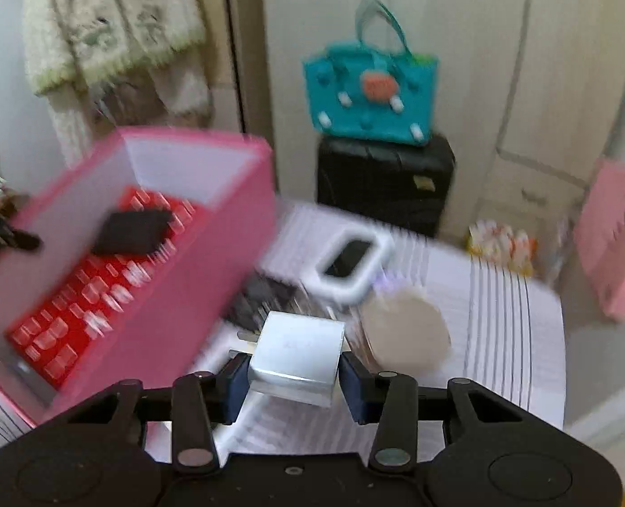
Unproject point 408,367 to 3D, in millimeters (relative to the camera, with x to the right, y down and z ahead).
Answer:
(76, 87, 243)

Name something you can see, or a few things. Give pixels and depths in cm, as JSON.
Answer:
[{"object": "white charger", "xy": [298, 356], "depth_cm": 12.6}, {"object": "pink box", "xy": [190, 289], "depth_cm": 22.9}]

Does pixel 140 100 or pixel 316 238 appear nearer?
pixel 316 238

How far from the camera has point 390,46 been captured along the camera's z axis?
0.78 metres

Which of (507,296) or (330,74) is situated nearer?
(507,296)

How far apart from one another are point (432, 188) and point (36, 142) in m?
1.59

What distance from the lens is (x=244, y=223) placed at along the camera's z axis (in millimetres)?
283

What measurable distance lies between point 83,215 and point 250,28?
101.7cm

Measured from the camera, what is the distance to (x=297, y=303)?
0.31m

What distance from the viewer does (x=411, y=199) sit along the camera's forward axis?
0.85m

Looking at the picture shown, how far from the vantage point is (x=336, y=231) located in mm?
384

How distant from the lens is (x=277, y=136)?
109.9cm

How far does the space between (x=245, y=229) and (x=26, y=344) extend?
0.26 m

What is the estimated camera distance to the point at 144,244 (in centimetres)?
32.5

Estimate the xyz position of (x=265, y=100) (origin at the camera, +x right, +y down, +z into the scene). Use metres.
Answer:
(-0.155, -0.537, 1.072)

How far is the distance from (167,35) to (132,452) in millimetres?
1166

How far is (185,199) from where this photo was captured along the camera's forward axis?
0.38 meters

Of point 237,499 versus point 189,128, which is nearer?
point 237,499
